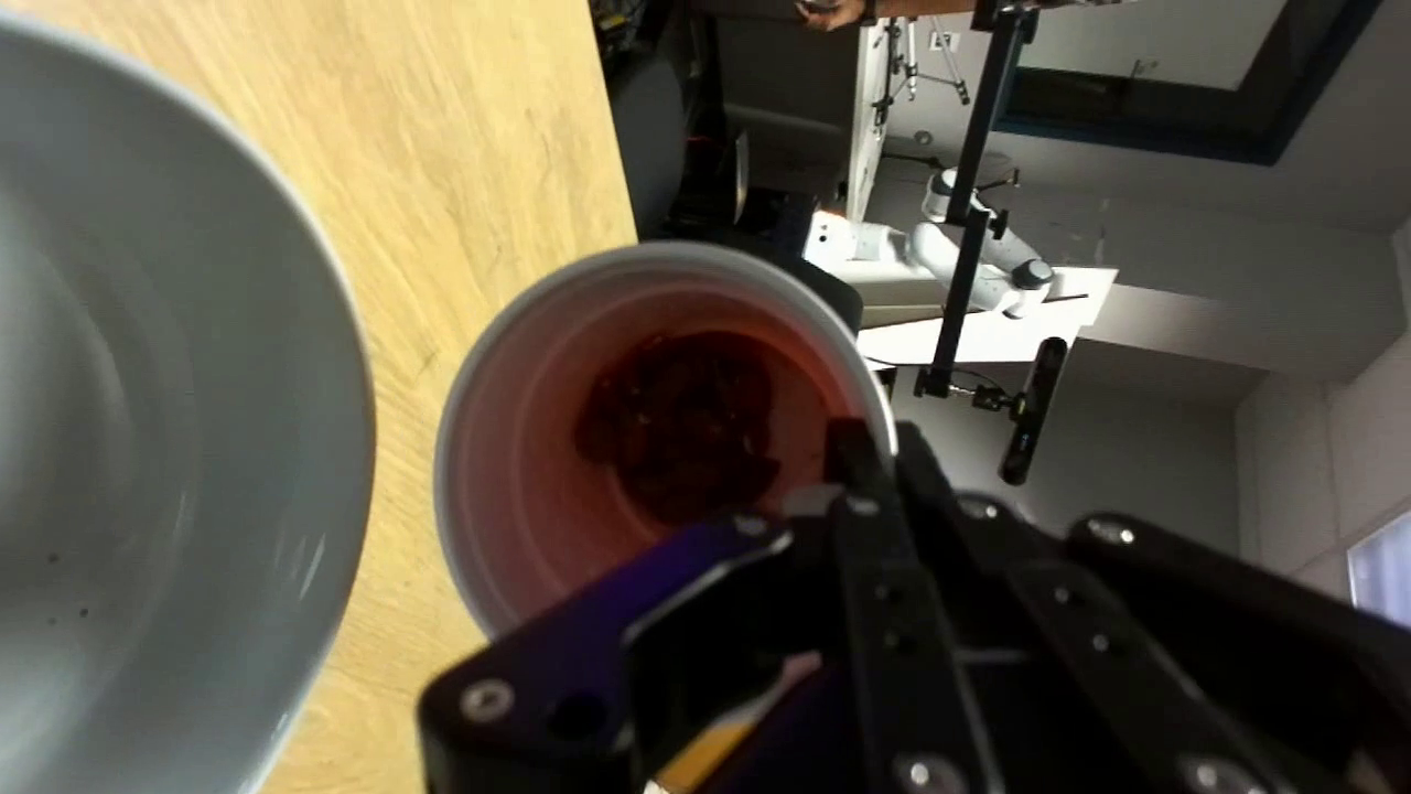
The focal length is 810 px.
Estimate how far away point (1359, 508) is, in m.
3.636
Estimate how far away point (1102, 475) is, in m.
4.844
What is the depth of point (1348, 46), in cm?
314.9
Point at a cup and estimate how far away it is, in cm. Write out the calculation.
Pixel: (507, 486)
Edge pixels: (436, 495), (836, 311)
Span in pixels = sqrt((836 - 436)^2 + (495 - 311)^2) = 440 px
Actual span ≈ 9.6 cm
Distance from the camera = focal length * actual span / span in pixels = 810 * 9.6 / 440 = 17.7 cm
